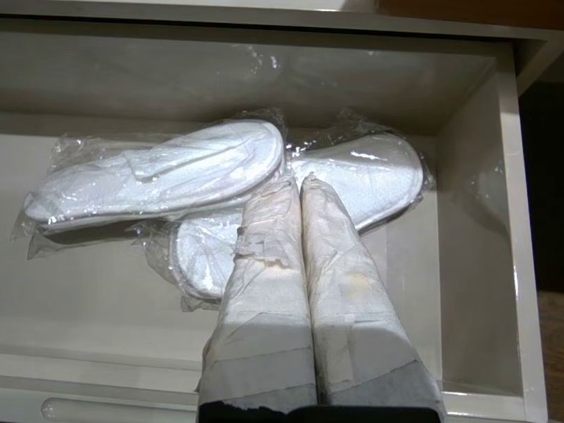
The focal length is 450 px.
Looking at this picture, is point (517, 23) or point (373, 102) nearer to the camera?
point (517, 23)

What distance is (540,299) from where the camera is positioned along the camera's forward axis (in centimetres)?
89.0

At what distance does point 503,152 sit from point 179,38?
28.3 centimetres

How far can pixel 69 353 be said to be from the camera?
0.452 metres

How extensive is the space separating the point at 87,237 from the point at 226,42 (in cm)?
26.5

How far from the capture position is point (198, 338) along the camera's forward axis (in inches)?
18.05

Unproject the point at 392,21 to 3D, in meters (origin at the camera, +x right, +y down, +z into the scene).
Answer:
(0.081, -0.140, 0.336)

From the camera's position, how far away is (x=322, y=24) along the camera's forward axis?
1.137 feet

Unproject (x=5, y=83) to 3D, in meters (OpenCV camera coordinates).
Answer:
(-0.294, -0.136, 0.460)

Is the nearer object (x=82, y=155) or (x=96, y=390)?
(x=96, y=390)

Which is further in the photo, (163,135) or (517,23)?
(163,135)

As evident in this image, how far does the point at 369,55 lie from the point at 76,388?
356mm

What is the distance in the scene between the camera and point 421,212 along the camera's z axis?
0.503 meters

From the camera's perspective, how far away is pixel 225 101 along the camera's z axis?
0.477 metres

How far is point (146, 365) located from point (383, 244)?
11.03 inches

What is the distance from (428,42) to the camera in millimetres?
373

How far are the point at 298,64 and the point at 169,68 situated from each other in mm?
121

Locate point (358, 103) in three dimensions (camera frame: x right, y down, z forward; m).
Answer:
(0.078, -0.111, 0.463)

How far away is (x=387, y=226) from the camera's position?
1.634ft

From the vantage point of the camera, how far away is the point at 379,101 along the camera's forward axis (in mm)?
458

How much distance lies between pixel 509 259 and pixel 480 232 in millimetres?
54
